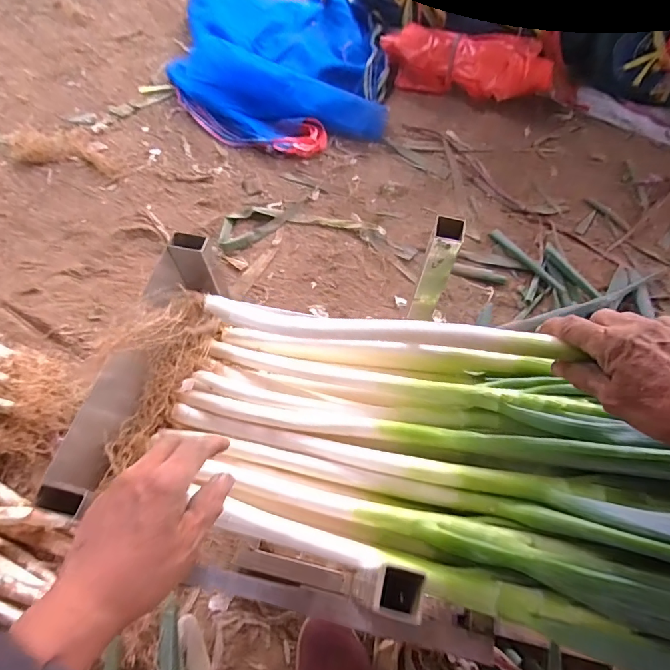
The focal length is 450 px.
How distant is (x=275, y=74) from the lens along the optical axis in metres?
0.987

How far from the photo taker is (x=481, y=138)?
3.213 ft

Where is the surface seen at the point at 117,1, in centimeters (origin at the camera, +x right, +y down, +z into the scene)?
(-58.3, -89.4, 119.4)

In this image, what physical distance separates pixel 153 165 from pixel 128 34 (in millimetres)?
487

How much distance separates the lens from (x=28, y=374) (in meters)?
0.649

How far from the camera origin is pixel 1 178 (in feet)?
2.904

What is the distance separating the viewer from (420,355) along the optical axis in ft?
1.663

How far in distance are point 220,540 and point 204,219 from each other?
58.3cm

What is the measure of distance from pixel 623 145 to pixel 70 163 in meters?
1.164

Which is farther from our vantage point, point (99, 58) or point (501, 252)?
point (99, 58)

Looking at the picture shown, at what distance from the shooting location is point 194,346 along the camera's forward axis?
0.488 m

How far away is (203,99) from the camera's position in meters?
1.007

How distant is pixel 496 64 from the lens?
0.961m

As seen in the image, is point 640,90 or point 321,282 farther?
point 640,90

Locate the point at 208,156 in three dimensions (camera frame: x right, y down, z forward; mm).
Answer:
(-270, -383, 955)

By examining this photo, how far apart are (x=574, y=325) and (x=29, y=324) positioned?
2.626 ft

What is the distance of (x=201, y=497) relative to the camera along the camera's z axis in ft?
0.962

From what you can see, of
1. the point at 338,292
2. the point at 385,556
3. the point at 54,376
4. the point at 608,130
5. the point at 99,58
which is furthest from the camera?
the point at 99,58

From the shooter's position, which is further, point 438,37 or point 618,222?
point 438,37

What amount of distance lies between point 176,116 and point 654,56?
3.486ft

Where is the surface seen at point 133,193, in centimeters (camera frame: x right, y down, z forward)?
(-40.1, -28.2, 88.6)

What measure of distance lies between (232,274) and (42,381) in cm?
33.9

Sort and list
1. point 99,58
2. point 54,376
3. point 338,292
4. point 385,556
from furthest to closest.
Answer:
point 99,58 > point 338,292 > point 54,376 > point 385,556
